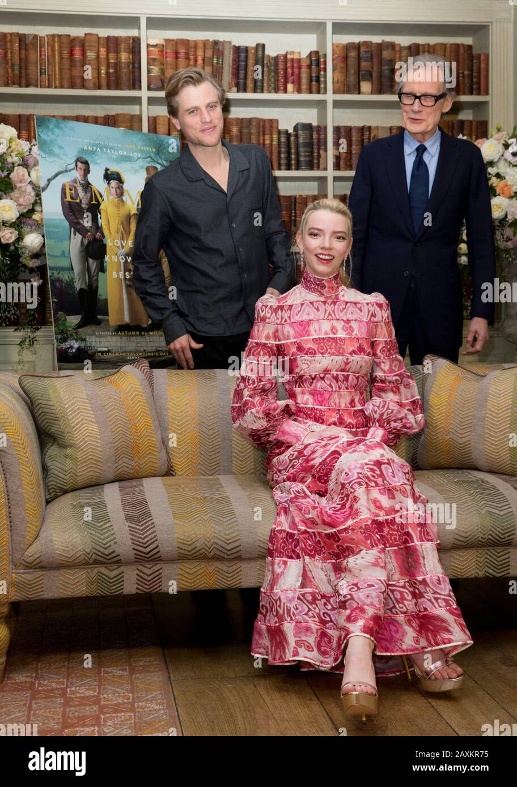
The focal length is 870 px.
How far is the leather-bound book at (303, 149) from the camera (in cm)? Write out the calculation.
Edges: (303, 122), (304, 170)
True size ≈ 24.0 cm
Apparent size = √((304 − 303)² + (170 − 122)²) = 48 px
Distance from the camera = focal length × true size ÷ apparent size = 870 × 24.0 ÷ 48 = 435.0 cm
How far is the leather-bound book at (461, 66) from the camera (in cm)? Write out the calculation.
Edges: (461, 43), (460, 95)
True size ≈ 25.8 cm
Apparent size = √((461 − 460)² + (95 − 43)²) = 52 px
Distance from the camera = focal length × true size ÷ apparent size = 870 × 25.8 ÷ 52 = 431.7 cm
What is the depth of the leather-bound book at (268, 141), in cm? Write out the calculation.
Edges: (269, 119), (269, 159)
True size ≈ 20.2 cm
Apparent size = 159 − 119 = 40 px
Distance from the camera = focal length × true size ÷ apparent size = 870 × 20.2 ÷ 40 = 439.4 cm
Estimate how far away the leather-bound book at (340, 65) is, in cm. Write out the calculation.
Edges: (339, 42), (338, 94)
True size ≈ 25.7 cm
Apparent size = √((339 − 338)² + (94 − 42)²) = 52 px
Distance from the camera = focal length × true size ÷ apparent size = 870 × 25.7 ÷ 52 = 430.0 cm
